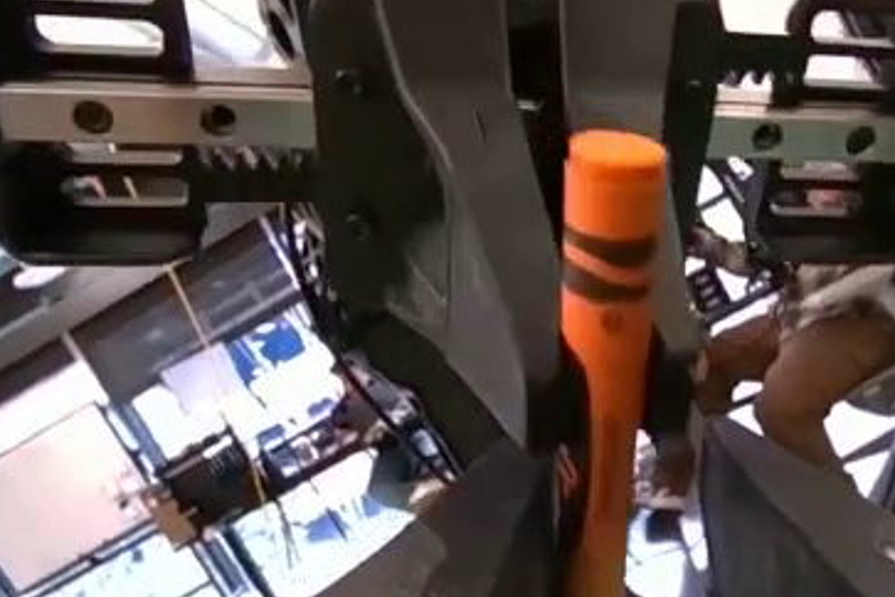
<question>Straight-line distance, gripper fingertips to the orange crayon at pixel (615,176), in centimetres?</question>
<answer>4.2</answer>
